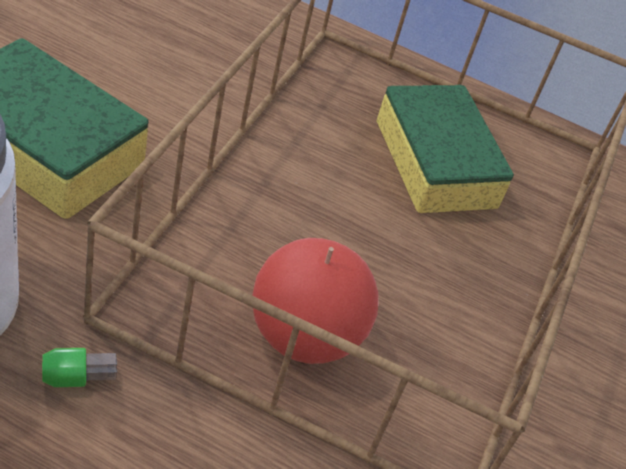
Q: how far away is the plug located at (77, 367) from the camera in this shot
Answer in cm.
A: 48.3 centimetres
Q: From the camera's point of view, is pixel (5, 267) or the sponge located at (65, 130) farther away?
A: the sponge located at (65, 130)
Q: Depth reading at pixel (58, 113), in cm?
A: 57.0 centimetres
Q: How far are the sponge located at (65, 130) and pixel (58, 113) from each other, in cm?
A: 1.5 centimetres
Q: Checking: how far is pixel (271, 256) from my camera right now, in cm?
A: 51.4 centimetres
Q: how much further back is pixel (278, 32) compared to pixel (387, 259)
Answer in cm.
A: 13.9 centimetres
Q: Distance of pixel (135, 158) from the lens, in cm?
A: 59.2 centimetres
